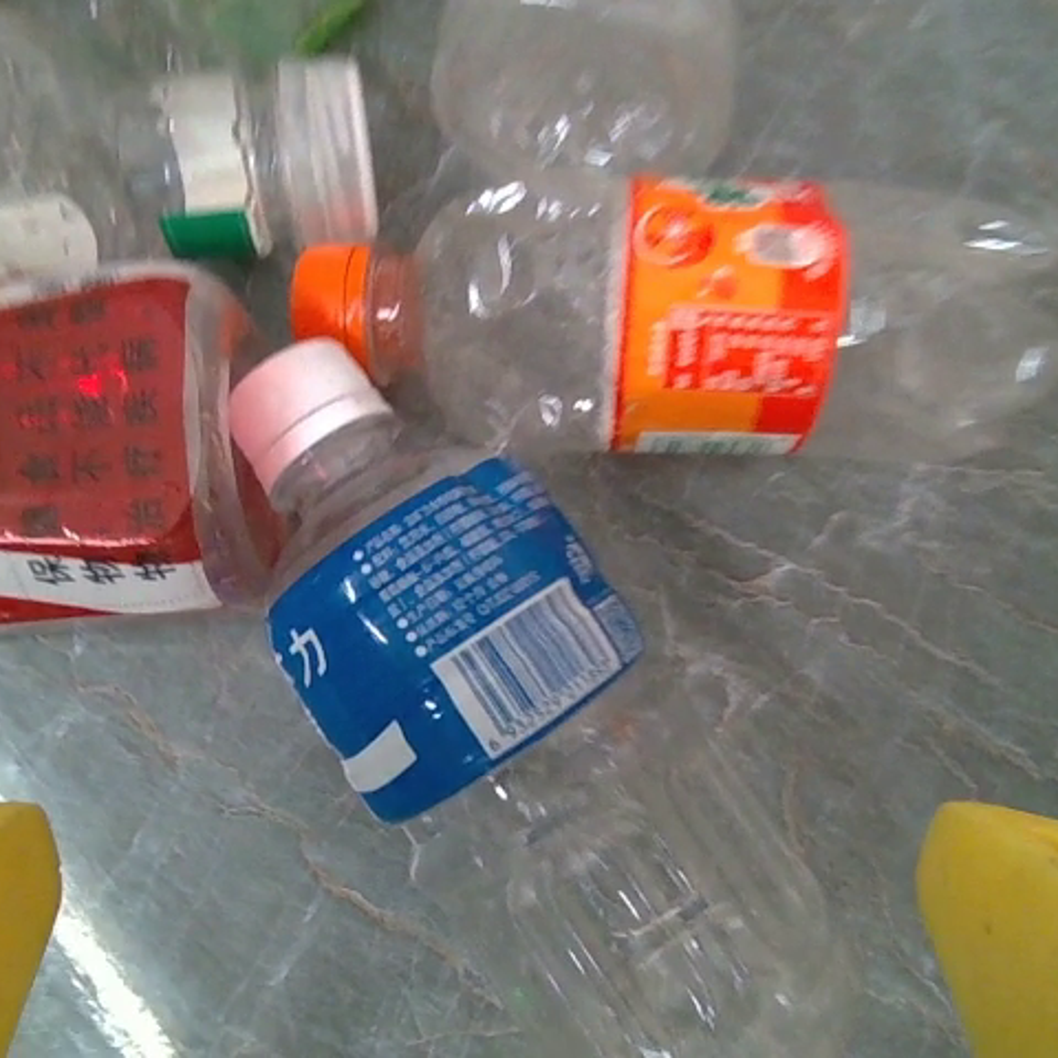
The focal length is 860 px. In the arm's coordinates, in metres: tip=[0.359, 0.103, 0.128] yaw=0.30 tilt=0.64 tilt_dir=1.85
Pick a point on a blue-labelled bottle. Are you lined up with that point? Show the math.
Blue-labelled bottle: at (455, 640)
Spot straight below the gripper: (482, 791)
Error right in the picture ~ -0.004 m
Error up in the picture ~ 0.024 m
Picture right, in the arm's axes = (cos(yaw), sin(yaw)) = (cos(0.30), sin(0.30)) = (0.955, 0.296)
Picture up, in the arm's axes = (-sin(yaw), cos(yaw)) = (-0.296, 0.955)
Move = error right * picture right + error up * picture up = -0.004 * (0.955, 0.296) + 0.024 * (-0.296, 0.955) = (-0.011, 0.022) m
Goal = tip + move = (0.359, 0.103) + (-0.011, 0.022) = (0.348, 0.125) m
Distance to move = sqrt((-0.011)**2 + 0.022**2) = 0.025 m
Lined up (within 0.02 m)? 0.025 >= 0.02, so no
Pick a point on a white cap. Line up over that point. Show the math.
White cap: at (307, 391)
Spot straight below the gripper: (482, 791)
Error right in the picture ~ -0.034 m
Error up in the picture ~ 0.074 m
Picture right, in the arm's axes = (cos(yaw), sin(yaw)) = (cos(0.30), sin(0.30)) = (0.955, 0.296)
Picture up, in the arm's axes = (-sin(yaw), cos(yaw)) = (-0.296, 0.955)
Move = error right * picture right + error up * picture up = -0.034 * (0.955, 0.296) + 0.074 * (-0.296, 0.955) = (-0.054, 0.061) m
Goal = tip + move = (0.359, 0.103) + (-0.054, 0.061) = (0.305, 0.164) m
Distance to move = sqrt((-0.054)**2 + 0.061**2) = 0.081 m
Lined up before moving (within 0.02 m)? 0.081 >= 0.02, so no
